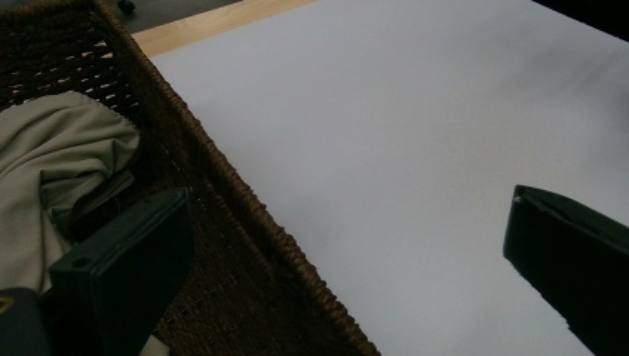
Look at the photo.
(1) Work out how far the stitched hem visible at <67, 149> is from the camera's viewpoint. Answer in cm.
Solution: 20.7 cm
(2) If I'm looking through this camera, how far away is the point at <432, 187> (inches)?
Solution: 11.6 in
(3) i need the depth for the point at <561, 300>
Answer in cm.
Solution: 7.2 cm
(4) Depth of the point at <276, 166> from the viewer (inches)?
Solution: 11.7 in
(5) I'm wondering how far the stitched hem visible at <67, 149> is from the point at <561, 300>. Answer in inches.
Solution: 10.2 in
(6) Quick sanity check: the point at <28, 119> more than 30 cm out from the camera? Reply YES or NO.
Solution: NO
